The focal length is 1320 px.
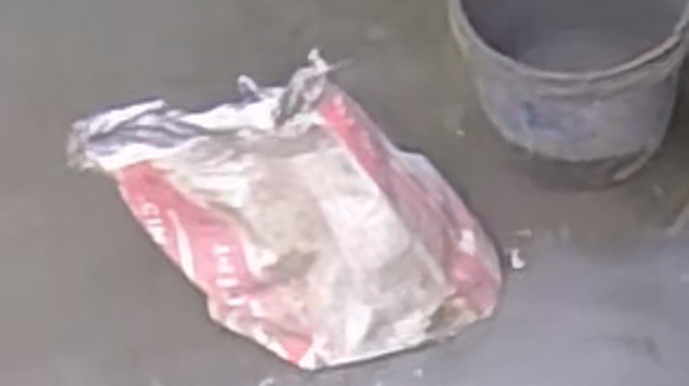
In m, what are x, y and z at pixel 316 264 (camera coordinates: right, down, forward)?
(-0.033, 0.086, 1.592)

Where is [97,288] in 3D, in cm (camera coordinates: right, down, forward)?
(-33.6, 13.0, 185.0)

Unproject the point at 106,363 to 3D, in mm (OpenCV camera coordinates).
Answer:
(-312, 225, 1787)

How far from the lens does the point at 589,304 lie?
167.5 cm

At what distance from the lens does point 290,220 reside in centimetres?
154.3

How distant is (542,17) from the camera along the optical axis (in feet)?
5.511

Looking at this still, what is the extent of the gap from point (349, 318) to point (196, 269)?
0.670 feet

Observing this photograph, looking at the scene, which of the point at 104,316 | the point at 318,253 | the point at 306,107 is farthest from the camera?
the point at 104,316

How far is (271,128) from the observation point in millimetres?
1444

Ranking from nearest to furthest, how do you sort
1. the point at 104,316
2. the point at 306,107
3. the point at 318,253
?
the point at 306,107, the point at 318,253, the point at 104,316

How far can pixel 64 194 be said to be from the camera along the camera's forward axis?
195.0 cm

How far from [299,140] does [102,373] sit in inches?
20.36

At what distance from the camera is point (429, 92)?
190.7cm

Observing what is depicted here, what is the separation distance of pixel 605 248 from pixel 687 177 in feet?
0.486

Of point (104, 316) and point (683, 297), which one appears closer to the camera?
point (683, 297)

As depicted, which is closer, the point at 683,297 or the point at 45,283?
the point at 683,297

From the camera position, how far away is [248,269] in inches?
63.49

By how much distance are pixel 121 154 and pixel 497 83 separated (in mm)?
451

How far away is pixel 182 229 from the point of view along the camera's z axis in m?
1.634

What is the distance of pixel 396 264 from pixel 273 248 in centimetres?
15.1

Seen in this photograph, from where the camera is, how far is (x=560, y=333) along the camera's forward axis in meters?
1.657

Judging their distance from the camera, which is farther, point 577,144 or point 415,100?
point 415,100

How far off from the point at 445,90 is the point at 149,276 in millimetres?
493
